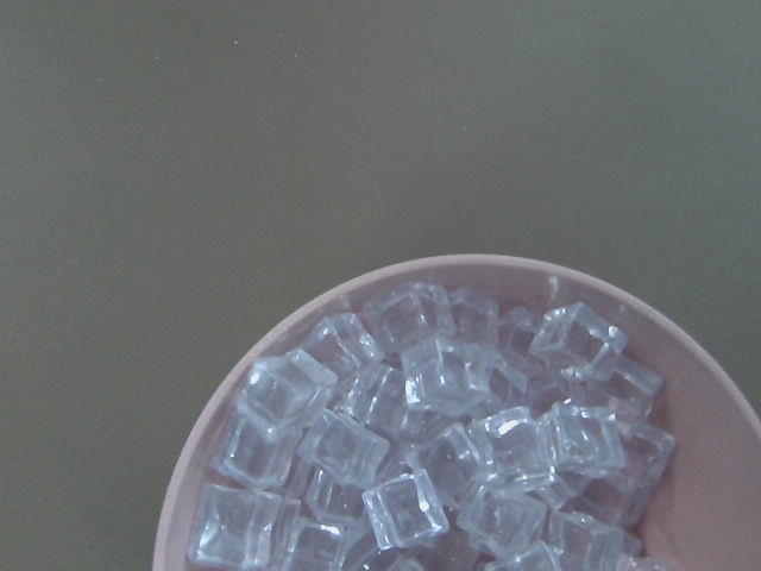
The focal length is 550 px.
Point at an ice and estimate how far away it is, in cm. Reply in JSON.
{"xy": [406, 512], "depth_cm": 19.7}
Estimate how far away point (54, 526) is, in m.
0.253
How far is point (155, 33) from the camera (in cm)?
29.7
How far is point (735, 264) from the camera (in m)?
0.283
